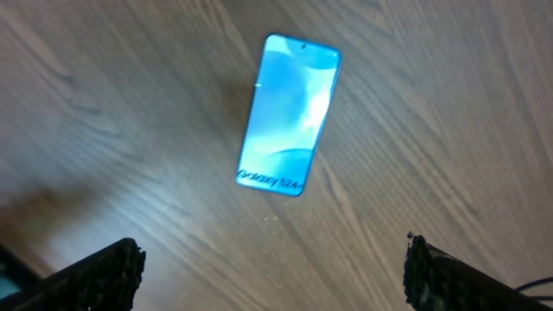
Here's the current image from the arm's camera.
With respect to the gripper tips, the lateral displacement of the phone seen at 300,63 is 2.2 cm right.
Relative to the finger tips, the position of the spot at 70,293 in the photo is lower.
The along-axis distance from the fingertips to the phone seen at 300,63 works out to 21.0 cm.
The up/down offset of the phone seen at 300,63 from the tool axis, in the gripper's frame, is 3.3 cm up.
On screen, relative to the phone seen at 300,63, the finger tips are lower.
